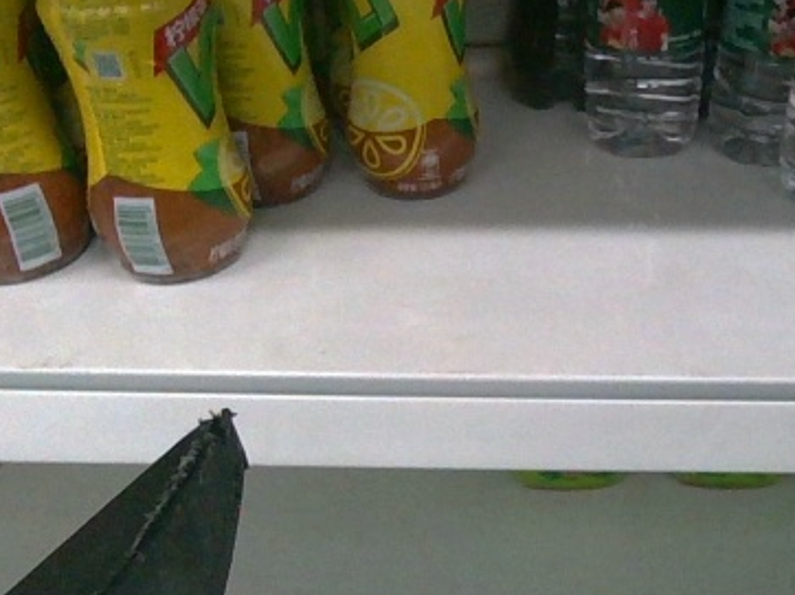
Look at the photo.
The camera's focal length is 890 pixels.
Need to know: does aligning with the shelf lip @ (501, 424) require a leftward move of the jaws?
yes

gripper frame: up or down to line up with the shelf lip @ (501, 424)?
It's down.

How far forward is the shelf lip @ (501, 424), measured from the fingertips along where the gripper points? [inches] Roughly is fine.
7 in from the fingertips.

